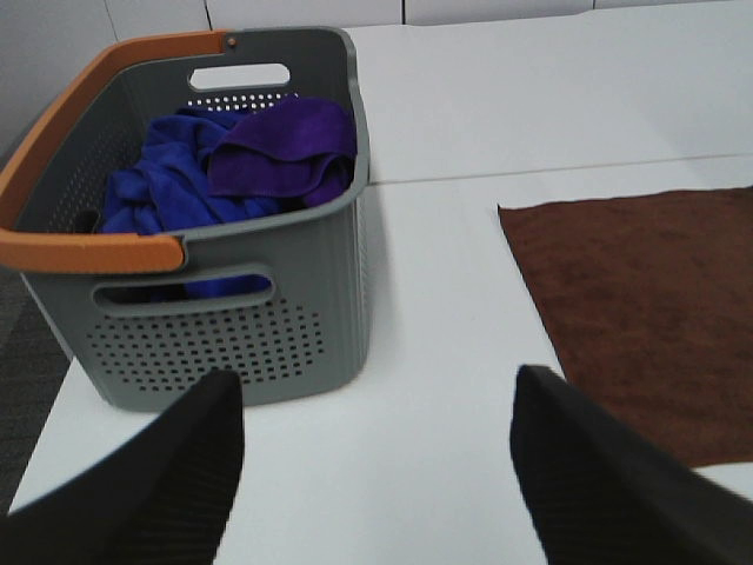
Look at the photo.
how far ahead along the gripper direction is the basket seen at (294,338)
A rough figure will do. approximately 0.29 meters
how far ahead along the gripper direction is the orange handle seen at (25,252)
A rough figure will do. approximately 0.25 meters
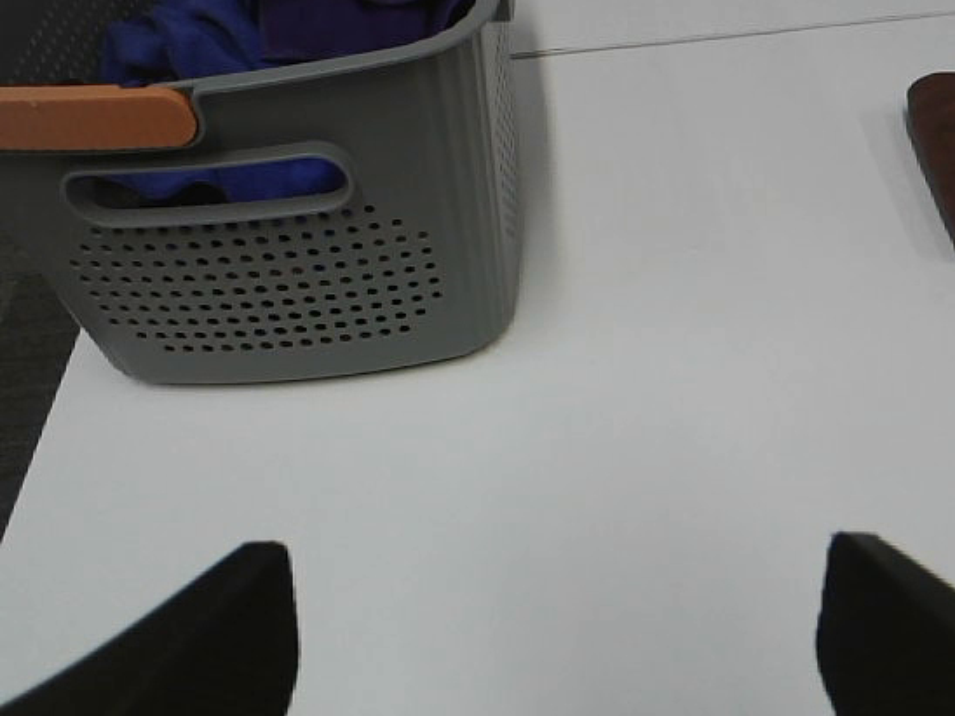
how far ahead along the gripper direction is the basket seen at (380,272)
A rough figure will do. approximately 0.31 meters
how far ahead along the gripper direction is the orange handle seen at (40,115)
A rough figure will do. approximately 0.25 meters
